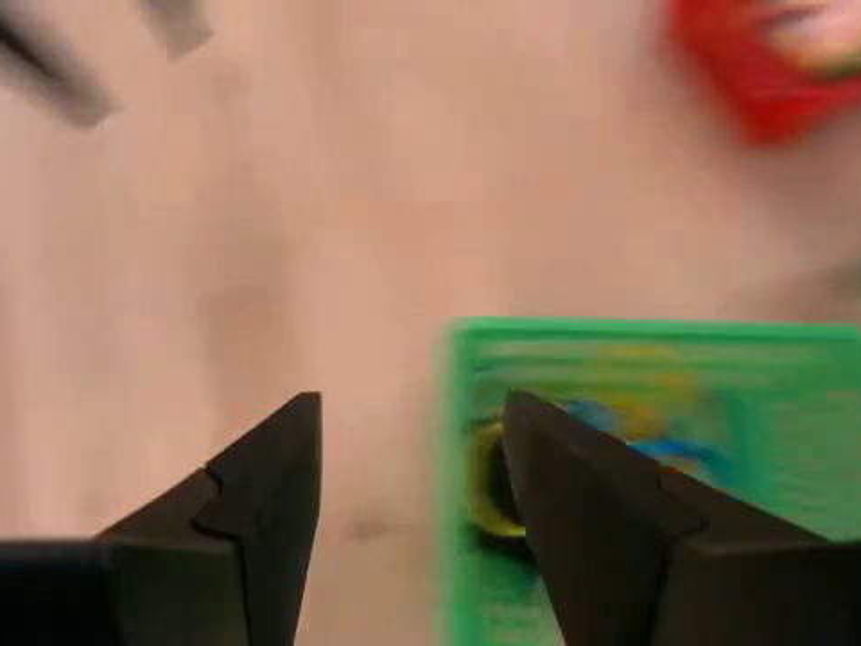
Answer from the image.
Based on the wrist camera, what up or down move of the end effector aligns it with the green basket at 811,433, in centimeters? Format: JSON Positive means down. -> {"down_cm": 6.7}
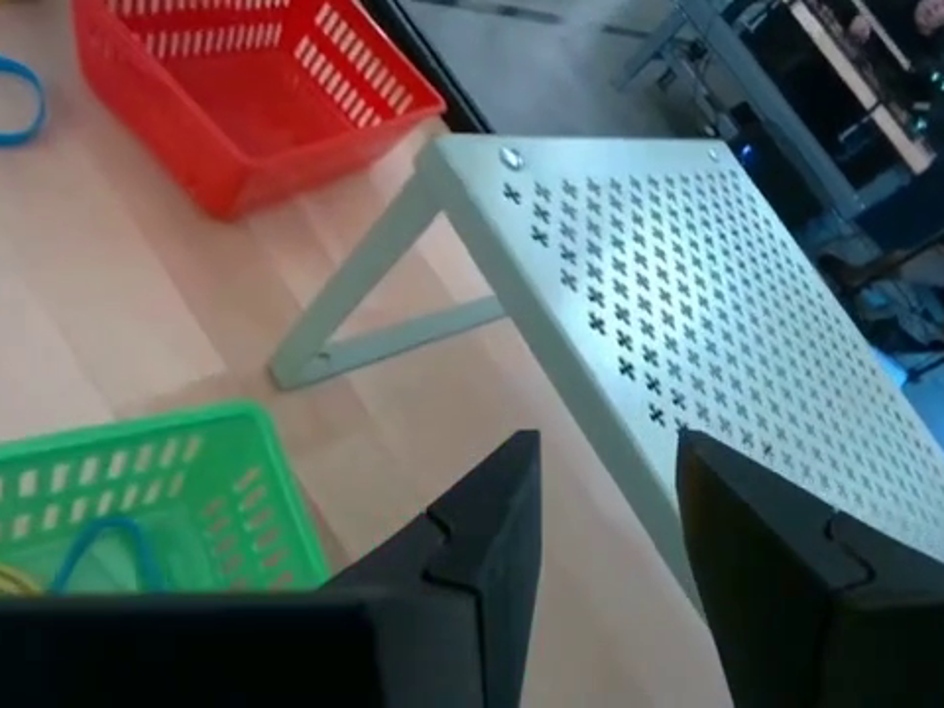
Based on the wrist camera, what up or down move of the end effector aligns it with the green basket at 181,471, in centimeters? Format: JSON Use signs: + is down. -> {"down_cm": 5.9}
